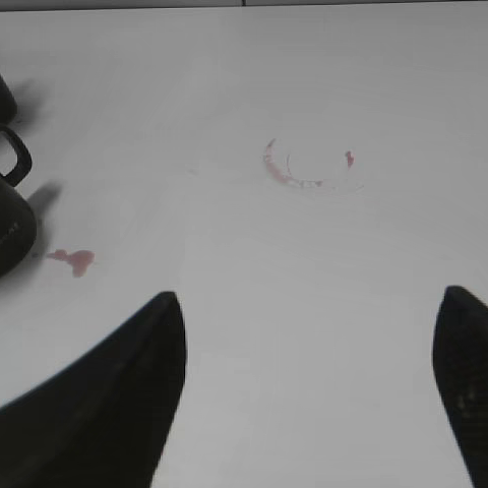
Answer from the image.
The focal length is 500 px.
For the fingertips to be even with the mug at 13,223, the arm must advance 25 cm.
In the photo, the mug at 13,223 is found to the left of the gripper.
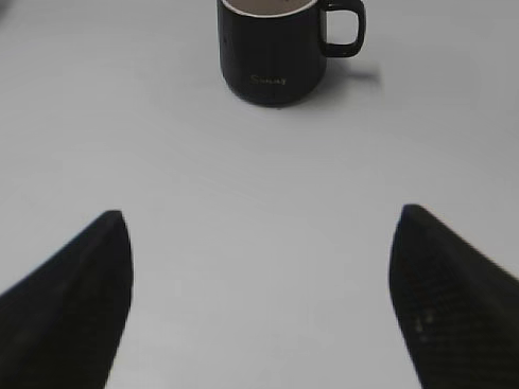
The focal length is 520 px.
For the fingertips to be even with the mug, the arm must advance 35 cm.
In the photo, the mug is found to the right of the gripper.
